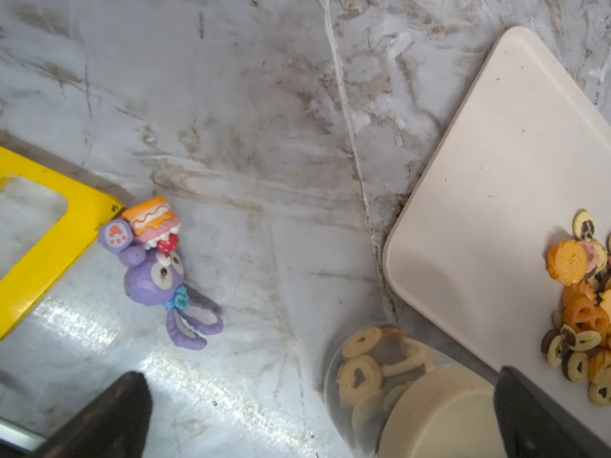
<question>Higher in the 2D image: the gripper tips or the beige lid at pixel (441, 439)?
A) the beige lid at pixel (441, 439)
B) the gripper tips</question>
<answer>B</answer>
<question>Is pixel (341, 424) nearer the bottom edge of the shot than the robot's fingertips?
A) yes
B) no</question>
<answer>A</answer>
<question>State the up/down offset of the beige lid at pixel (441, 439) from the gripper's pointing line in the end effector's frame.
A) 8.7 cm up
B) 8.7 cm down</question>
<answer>B</answer>
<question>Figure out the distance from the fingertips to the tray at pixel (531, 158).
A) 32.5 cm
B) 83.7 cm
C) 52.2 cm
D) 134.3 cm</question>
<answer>A</answer>
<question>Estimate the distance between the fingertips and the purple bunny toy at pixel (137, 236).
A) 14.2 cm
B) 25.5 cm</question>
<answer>A</answer>
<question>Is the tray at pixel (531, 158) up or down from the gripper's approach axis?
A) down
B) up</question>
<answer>A</answer>
